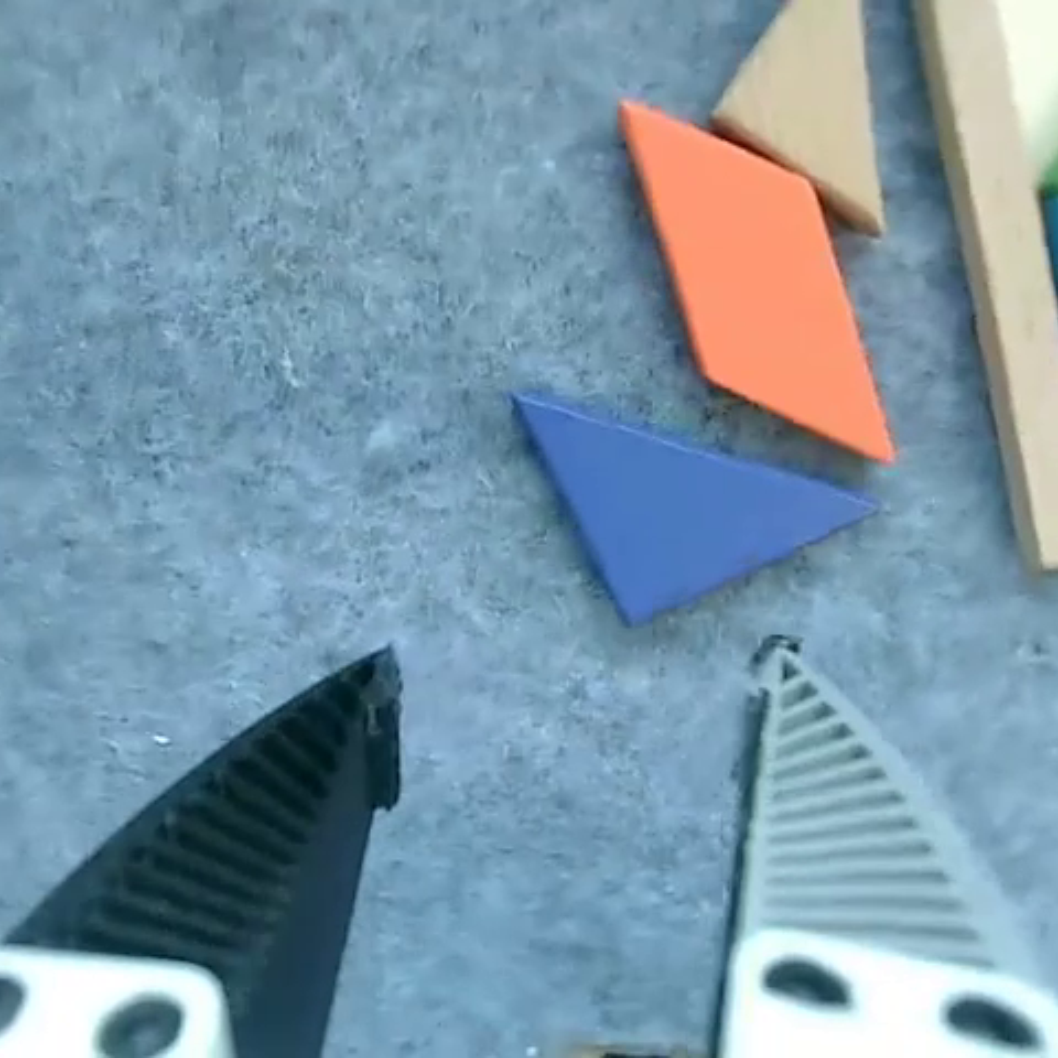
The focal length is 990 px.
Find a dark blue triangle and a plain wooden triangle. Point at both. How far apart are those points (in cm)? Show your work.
Dark blue triangle: pixel (677, 519), depth ≈ 17.2 cm
Plain wooden triangle: pixel (796, 104), depth ≈ 16.1 cm
Offset in the image plane ≈ 6.8 cm
Depth offset = 17.2 − 16.1 = 1.1 cm
Distance = √(offset in the image plane² + depth offset²) = √(6.8² + 1.1²) = 6.9 cm
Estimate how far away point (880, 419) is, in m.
0.166
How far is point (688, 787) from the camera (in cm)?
18.9
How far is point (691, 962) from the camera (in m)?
0.194
